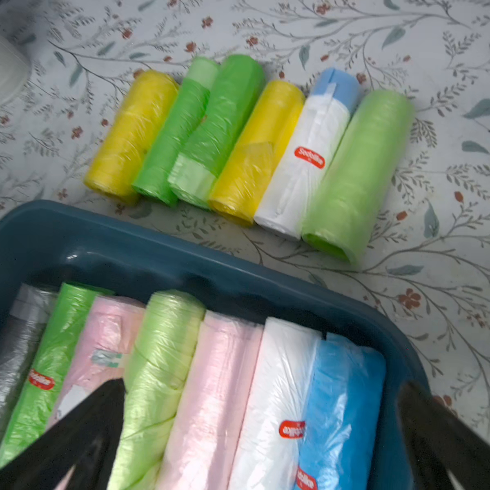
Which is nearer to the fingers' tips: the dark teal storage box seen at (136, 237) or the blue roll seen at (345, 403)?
blue roll
